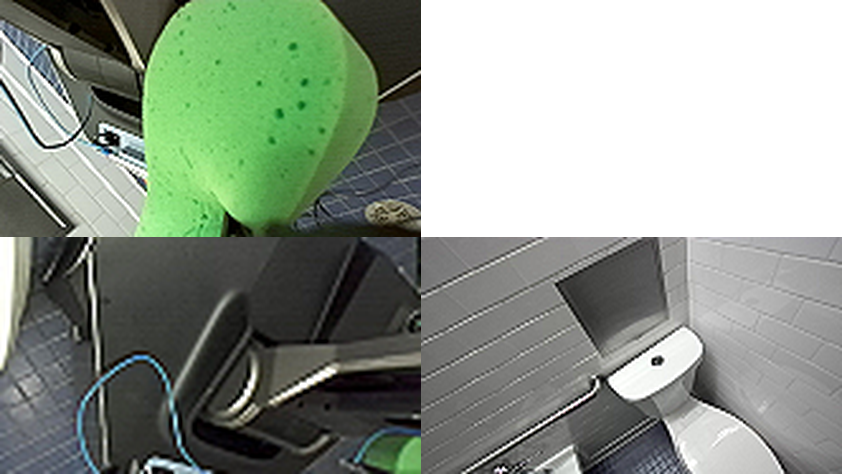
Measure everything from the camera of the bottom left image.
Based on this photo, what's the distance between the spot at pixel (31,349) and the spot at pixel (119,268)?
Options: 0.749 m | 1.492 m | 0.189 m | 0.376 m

0.376 m

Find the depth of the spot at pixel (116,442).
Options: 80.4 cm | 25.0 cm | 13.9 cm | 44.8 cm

44.8 cm

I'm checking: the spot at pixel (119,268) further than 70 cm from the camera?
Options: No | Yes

No

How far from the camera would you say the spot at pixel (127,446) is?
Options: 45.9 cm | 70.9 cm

45.9 cm

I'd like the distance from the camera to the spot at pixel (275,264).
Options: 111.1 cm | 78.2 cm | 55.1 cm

55.1 cm

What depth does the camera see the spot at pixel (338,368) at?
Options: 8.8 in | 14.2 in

14.2 in

